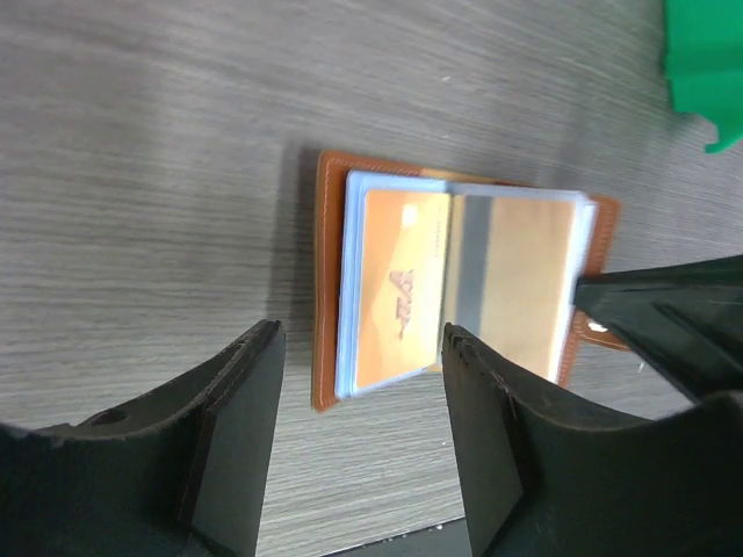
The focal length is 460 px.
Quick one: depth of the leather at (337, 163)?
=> 18.9 cm
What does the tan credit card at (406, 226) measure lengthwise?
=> 8.4 cm
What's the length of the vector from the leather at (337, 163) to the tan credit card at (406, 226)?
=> 4.0 cm
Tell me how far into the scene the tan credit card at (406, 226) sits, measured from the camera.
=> 19.9 cm
